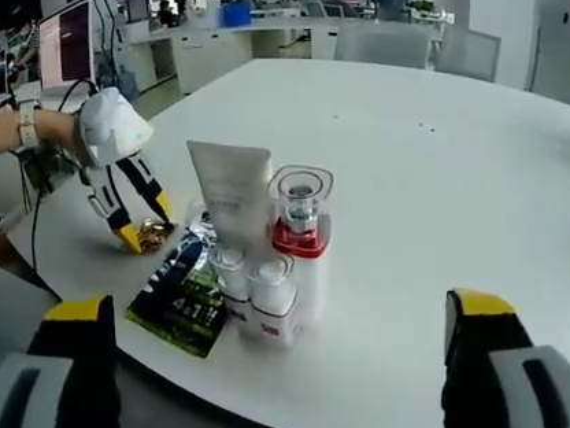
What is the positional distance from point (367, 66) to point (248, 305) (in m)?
1.05

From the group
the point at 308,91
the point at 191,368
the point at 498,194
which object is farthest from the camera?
the point at 308,91

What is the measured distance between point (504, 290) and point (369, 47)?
1194mm

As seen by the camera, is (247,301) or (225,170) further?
(247,301)

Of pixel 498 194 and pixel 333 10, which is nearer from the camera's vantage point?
pixel 498 194

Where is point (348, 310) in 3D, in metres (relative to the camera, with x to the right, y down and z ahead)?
(0.065, 0.101, 0.281)

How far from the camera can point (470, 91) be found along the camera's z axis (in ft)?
2.50

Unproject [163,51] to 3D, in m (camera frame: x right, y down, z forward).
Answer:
(-1.651, -2.132, 3.187)

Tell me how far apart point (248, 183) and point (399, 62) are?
46.56 inches

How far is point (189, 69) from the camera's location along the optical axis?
2.71 meters

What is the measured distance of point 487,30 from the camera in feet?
5.38

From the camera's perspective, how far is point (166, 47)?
3.15m

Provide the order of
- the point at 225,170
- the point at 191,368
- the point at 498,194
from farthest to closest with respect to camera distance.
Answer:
the point at 498,194 → the point at 191,368 → the point at 225,170

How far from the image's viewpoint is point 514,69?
175.0cm

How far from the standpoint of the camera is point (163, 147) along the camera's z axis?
0.57 metres

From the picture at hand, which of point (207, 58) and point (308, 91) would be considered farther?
point (207, 58)

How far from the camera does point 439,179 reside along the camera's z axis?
42.8 cm

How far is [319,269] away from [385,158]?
0.35m

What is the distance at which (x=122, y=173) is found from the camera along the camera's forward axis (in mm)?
500

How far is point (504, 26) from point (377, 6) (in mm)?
1874

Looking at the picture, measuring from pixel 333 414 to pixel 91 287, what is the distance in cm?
31.3

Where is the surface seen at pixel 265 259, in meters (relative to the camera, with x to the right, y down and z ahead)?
(-0.013, 0.031, 0.192)

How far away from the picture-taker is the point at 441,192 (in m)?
0.40
